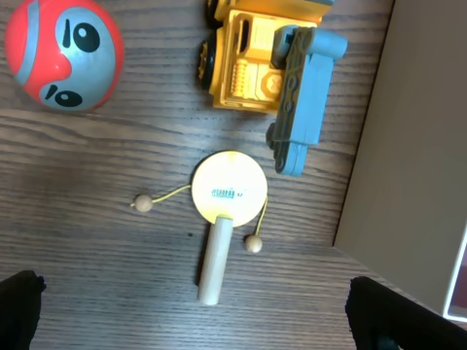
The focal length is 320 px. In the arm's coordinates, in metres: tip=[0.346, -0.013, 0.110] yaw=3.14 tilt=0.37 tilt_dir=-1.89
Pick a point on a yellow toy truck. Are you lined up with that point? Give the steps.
Yellow toy truck: at (240, 77)
Spot straight below the gripper: (173, 206)
Error right in the picture ≈ 0.030 m
Error up in the picture ≈ 0.075 m
Picture right, in the arm's axes = (cos(yaw), sin(yaw)) = (cos(3.14), sin(3.14)) = (-1.000, 0.002)
Picture up, in the arm's axes = (-sin(yaw), cos(yaw)) = (-0.002, -1.000)
Move = error right × picture right + error up × picture up = 0.030 × (-1.000, 0.002) + 0.075 × (-0.002, -1.000) = (-0.030, -0.075) m
Goal = tip + move = (0.346, -0.013) + (-0.030, -0.075) = (0.316, -0.088) m
Distance to move = √((-0.030)² + (-0.075)²) = 0.081 m
Lined up (within 0.02 m)? 0.081 ≥ 0.02, so no
